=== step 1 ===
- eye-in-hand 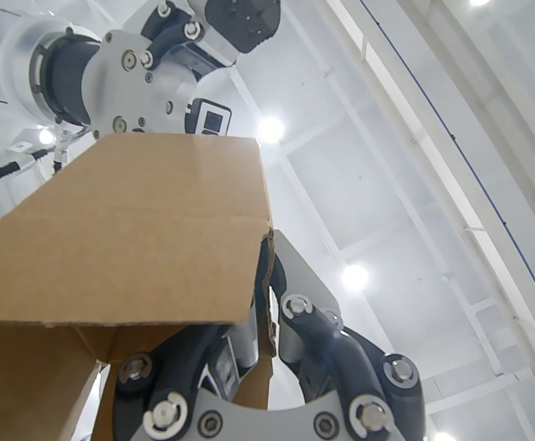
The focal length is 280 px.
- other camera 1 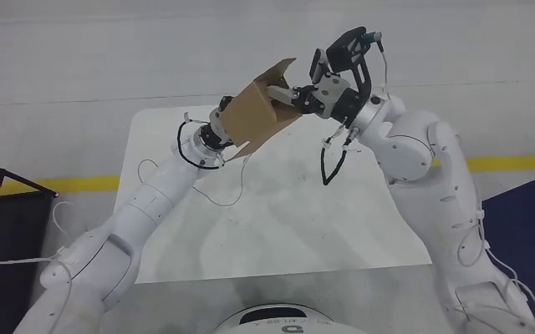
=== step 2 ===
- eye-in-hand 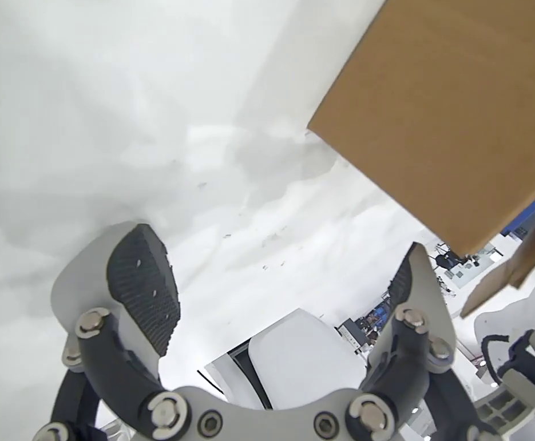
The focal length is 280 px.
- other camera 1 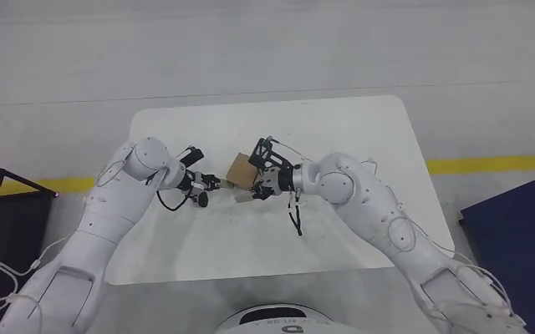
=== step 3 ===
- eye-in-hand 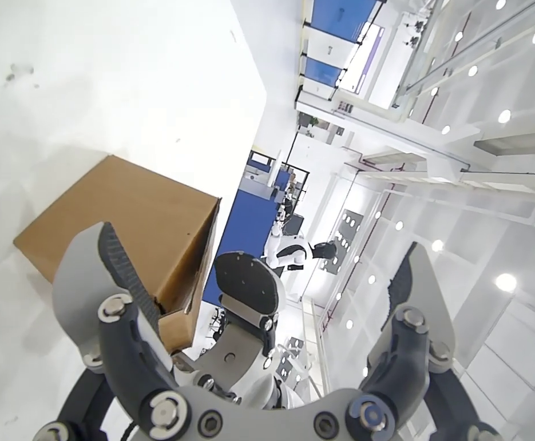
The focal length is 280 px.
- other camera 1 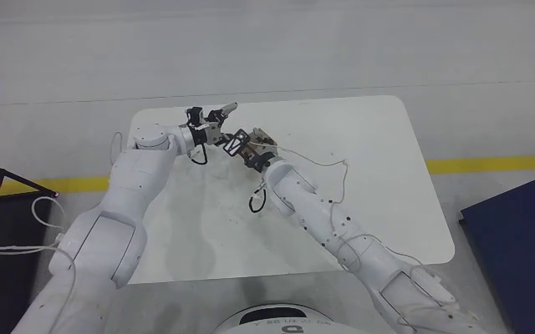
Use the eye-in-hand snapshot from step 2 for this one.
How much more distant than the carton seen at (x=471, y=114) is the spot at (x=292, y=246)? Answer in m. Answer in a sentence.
The spot at (x=292, y=246) is farther by 0.12 metres.

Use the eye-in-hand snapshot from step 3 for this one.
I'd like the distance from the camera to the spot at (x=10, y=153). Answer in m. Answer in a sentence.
That's 0.12 metres.

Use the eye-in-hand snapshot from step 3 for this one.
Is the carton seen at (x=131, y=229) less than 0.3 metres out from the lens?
Yes.

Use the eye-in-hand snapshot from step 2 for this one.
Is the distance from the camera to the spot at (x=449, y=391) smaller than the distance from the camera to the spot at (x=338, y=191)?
Yes.

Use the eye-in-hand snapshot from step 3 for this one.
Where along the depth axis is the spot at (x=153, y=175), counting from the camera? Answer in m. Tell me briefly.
Roughly 0.18 metres.

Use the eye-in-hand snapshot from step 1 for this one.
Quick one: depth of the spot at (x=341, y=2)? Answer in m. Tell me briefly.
About 5.13 metres from the camera.

